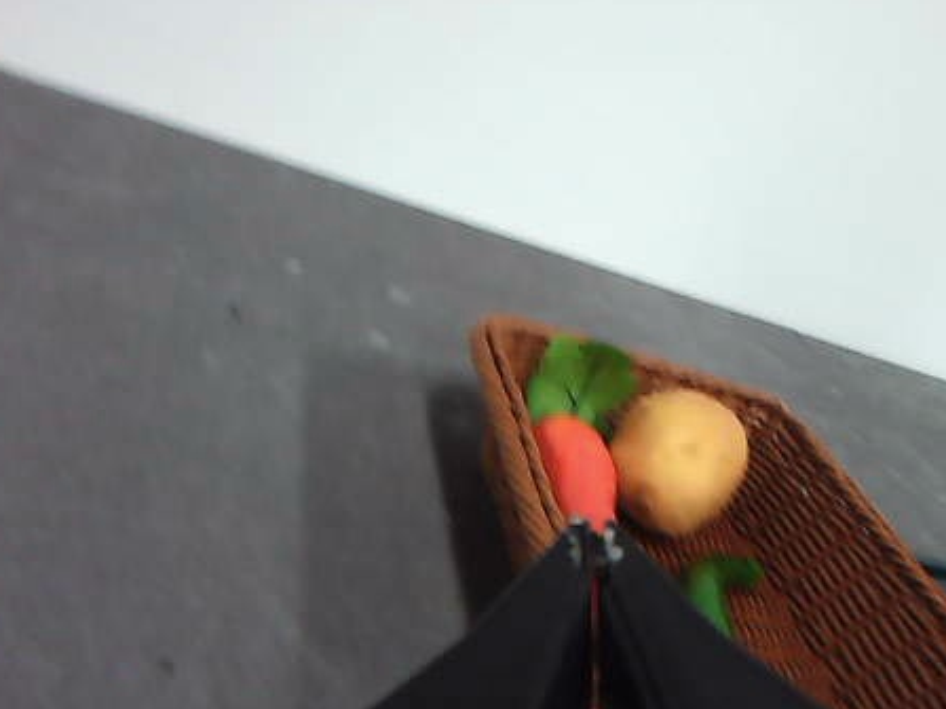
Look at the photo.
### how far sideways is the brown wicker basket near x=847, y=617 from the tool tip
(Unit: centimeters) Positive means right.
11.1

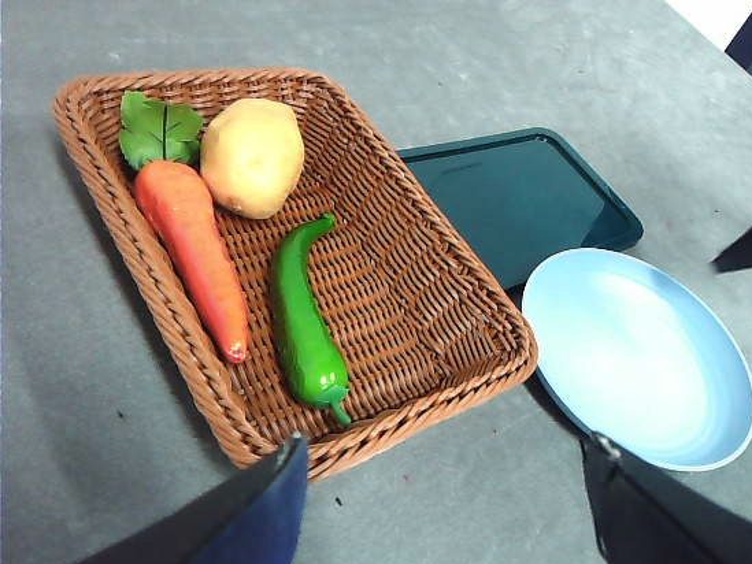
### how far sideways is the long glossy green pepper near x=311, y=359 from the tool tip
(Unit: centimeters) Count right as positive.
-7.4

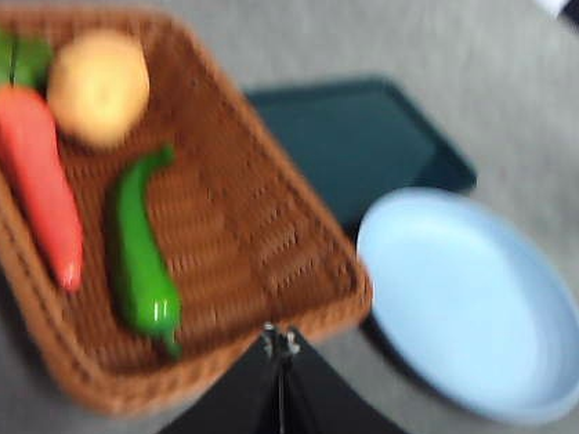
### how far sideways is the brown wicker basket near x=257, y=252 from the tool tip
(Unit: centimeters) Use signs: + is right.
-1.6

